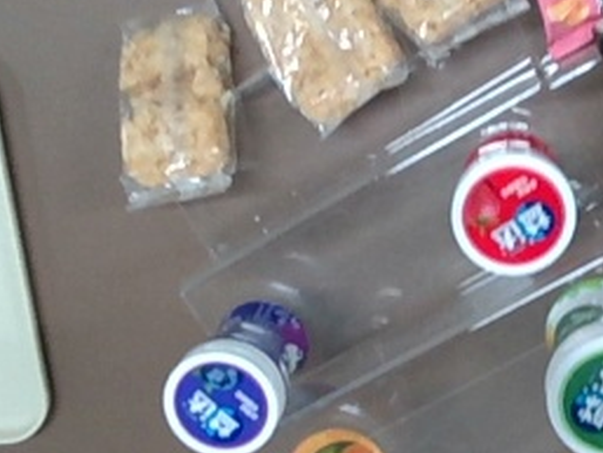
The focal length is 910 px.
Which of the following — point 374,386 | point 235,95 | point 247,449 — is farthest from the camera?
point 374,386

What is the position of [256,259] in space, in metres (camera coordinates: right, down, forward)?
(-0.026, 0.021, 0.597)

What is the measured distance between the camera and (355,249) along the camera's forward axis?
0.580 m

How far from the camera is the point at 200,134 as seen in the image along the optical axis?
0.532m

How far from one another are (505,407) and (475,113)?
191mm

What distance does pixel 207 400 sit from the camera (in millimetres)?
438

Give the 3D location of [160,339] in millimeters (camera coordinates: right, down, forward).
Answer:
(-90, 75, 626)

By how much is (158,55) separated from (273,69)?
0.224ft

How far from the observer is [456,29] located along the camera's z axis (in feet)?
1.592

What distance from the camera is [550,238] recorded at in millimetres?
384

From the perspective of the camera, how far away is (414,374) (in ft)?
1.926

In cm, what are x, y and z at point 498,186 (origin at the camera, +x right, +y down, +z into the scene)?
(8.5, -1.7, 38.4)

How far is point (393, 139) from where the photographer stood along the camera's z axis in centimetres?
55.8

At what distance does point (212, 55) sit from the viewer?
0.546m

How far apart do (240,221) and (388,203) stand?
0.315ft

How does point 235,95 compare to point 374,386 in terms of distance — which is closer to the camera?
point 235,95

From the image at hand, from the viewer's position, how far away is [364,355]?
22.70 inches

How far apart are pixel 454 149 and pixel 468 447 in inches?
7.68

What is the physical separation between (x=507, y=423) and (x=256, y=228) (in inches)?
8.08

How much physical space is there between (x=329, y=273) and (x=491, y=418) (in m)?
0.142

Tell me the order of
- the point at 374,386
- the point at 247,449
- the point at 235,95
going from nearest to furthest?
the point at 247,449, the point at 235,95, the point at 374,386
